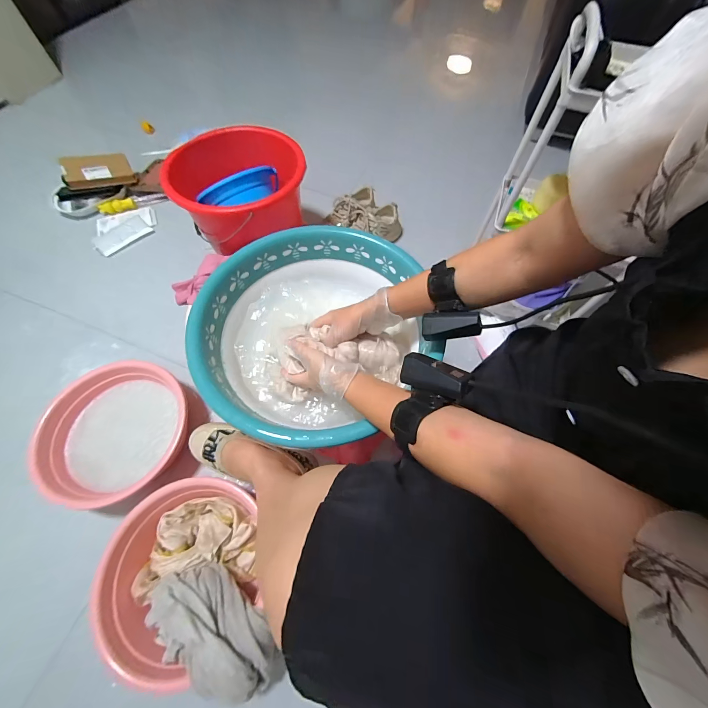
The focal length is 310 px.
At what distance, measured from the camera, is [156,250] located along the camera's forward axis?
1028 mm

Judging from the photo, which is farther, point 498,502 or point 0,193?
point 0,193

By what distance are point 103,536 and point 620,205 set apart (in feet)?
4.614

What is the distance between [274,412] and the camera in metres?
0.483

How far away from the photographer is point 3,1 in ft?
4.167

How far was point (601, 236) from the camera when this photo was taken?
0.240 m

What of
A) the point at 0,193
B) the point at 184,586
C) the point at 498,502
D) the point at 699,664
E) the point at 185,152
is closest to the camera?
the point at 699,664

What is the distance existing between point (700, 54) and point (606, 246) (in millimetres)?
109

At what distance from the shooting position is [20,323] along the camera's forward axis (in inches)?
37.90

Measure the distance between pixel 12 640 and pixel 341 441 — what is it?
103.6 centimetres

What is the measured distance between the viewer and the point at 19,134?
1.395 meters

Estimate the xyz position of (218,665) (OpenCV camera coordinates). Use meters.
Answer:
(-0.203, 0.465, 0.458)

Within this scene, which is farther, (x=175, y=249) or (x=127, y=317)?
(x=175, y=249)

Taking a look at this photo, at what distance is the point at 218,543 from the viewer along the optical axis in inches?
23.77

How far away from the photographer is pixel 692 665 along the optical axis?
119 mm

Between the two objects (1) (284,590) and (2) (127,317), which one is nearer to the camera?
(1) (284,590)

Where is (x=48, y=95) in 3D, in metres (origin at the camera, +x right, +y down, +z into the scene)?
(-1.501, -1.267, 1.506)

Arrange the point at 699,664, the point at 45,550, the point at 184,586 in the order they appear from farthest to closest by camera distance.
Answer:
the point at 45,550, the point at 184,586, the point at 699,664

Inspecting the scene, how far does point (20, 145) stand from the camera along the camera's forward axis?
4.526 ft

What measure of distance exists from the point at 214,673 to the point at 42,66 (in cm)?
244.7

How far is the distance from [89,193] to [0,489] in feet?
3.202

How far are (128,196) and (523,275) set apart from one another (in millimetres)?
1337

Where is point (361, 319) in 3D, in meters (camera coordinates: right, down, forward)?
(0.011, -0.051, 0.454)
